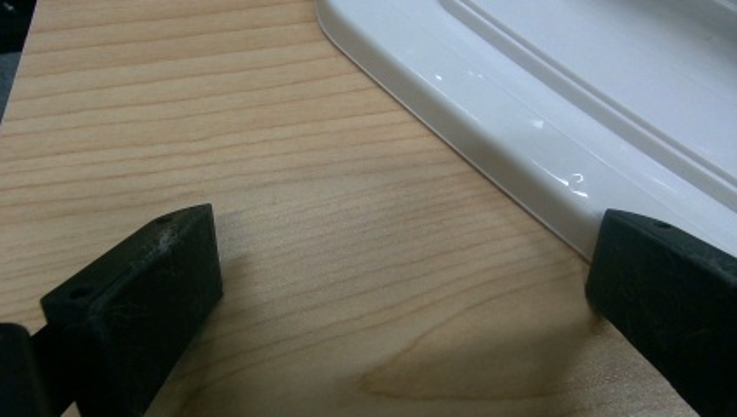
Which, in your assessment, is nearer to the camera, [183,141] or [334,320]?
[334,320]

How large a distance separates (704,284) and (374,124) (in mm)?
88

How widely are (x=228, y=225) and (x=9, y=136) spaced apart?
7.9 cm

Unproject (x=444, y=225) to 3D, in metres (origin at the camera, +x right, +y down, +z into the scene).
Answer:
(0.021, 0.004, 0.105)

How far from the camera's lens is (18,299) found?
0.10 m

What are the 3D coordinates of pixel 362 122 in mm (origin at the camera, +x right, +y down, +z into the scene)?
(-2, -27, 120)

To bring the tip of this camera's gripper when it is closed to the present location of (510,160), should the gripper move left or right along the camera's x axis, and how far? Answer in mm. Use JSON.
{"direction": "right", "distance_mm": 30}

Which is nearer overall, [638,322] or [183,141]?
[638,322]

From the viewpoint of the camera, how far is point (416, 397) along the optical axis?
0.09 meters

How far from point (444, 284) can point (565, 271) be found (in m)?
0.03

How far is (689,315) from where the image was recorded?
0.211 ft

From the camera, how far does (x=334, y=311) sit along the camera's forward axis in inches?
3.76

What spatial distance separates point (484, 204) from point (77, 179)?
0.12 metres

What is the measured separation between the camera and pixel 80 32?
0.14 m

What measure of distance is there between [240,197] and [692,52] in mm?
160

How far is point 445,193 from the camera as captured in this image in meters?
0.11

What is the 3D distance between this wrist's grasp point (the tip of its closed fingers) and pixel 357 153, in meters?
0.03

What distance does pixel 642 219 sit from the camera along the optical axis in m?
0.08

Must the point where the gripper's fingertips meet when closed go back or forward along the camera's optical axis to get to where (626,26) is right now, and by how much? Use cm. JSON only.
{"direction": "forward", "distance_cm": 2.2}

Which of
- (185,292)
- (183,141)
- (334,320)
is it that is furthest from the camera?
(183,141)

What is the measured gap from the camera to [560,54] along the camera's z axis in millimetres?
131

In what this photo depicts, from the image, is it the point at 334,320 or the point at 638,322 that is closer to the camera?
the point at 638,322

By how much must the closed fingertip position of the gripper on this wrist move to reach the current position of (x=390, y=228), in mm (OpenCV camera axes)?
(-4, -2, -9)

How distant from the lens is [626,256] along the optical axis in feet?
0.25

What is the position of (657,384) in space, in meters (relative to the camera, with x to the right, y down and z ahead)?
(0.068, 0.042, 0.088)

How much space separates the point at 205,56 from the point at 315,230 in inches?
3.05

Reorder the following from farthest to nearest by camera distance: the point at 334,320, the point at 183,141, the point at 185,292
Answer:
the point at 183,141, the point at 334,320, the point at 185,292
